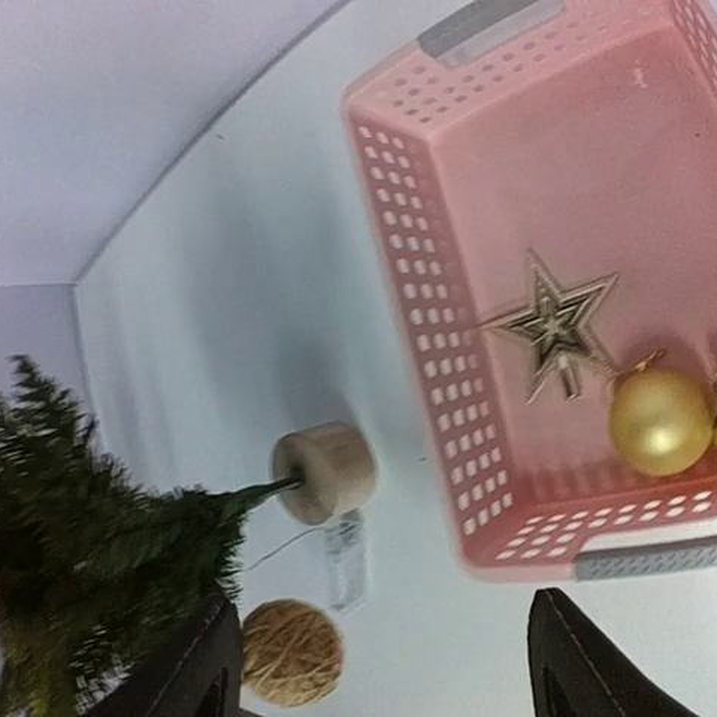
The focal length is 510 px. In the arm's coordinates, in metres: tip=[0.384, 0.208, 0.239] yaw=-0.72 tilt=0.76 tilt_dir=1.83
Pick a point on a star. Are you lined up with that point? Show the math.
Star: at (562, 320)
Spot straight below the gripper: (620, 435)
Gap right in the picture ~ -0.046 m
Gap up in the picture ~ 0.060 m
Picture right, in the arm's axes = (cos(yaw), sin(yaw)) = (cos(-0.72), sin(-0.72)) = (0.752, -0.659)
Picture up, in the arm's axes = (-sin(yaw), cos(yaw)) = (0.659, 0.752)
Move = gap right * picture right + gap up * picture up = -0.046 * (0.752, -0.659) + 0.060 * (0.659, 0.752) = (0.005, 0.075) m
Goal = tip + move = (0.384, 0.208) + (0.005, 0.075) = (0.389, 0.283) m
Length of the move = sqrt(0.005**2 + 0.075**2) = 0.075 m
Lined up (within 0.02 m)? 0.075 >= 0.02, so no
